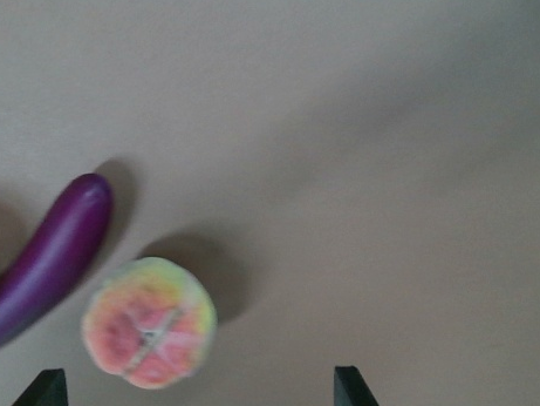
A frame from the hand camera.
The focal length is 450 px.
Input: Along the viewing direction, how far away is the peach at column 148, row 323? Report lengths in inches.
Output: 9.5
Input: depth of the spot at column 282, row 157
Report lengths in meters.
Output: 0.287
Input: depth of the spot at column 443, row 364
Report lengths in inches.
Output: 13.4
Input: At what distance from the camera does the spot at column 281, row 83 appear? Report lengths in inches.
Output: 10.7
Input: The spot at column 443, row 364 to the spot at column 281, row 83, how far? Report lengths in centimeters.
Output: 23.4
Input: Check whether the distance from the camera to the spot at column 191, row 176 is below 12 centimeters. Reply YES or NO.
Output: NO.
